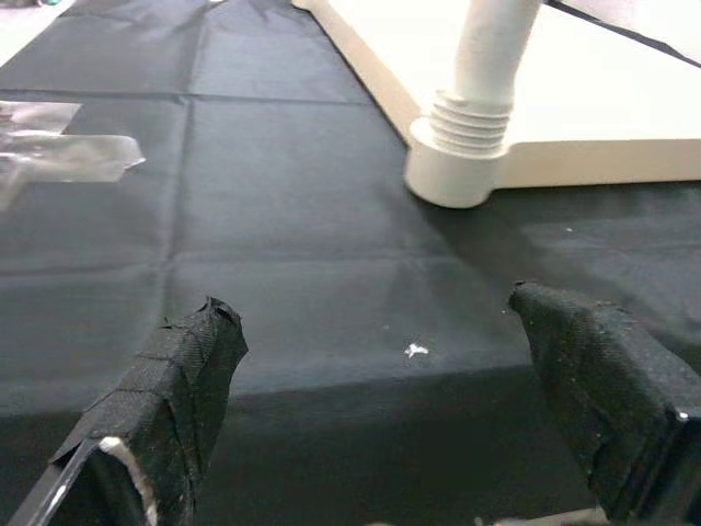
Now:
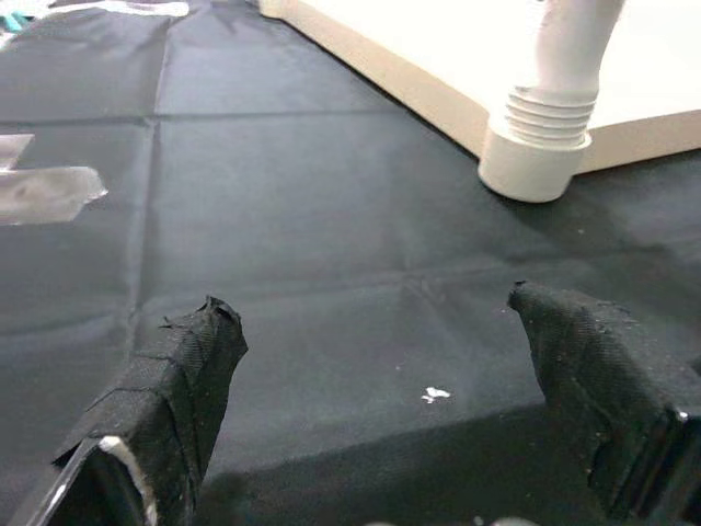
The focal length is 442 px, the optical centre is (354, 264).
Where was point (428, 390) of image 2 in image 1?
[410, 346]
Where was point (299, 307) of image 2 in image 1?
[307, 270]
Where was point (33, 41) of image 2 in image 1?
[81, 17]
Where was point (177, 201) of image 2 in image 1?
[207, 172]
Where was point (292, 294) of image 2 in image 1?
[302, 259]
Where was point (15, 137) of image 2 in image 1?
[66, 105]
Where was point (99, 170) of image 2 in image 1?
[138, 140]
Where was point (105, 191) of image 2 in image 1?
[144, 158]
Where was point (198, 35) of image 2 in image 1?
[233, 21]
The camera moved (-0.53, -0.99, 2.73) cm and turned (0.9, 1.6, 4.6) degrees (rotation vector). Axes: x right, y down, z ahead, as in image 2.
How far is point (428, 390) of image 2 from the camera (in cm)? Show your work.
In image 1: (410, 346)
Lens distortion: small
Without the rotation = (410, 346) rotated by (-0.9, -1.6, -4.6) degrees = (404, 349)
Parallax in y = 349 - 390 = -41 px
Pixels from centre = 349 - 264 = 85 px
Depth = (focal length * move down - pixels from centre * move ahead) / parallax = (442 * (-0.99) - 85 * 2.73) / (-41) = (-437.58 - 232.05) / (-41) = -669.63 / (-41) = 16.3 cm
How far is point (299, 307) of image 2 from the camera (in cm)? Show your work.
In image 1: (307, 270)
Lens distortion: small
Without the rotation = (307, 270) rotated by (-0.9, -1.6, -4.6) degrees = (295, 281)
Parallax in y = 281 - 307 = -26 px
Pixels from centre = 281 - 264 = 17 px
Depth = (focal length * move down - pixels from centre * move ahead) / parallax = (442 * (-0.99) - 17 * 2.73) / (-26) = (-437.58 - 46.41) / (-26) = -483.99 / (-26) = 18.6 cm
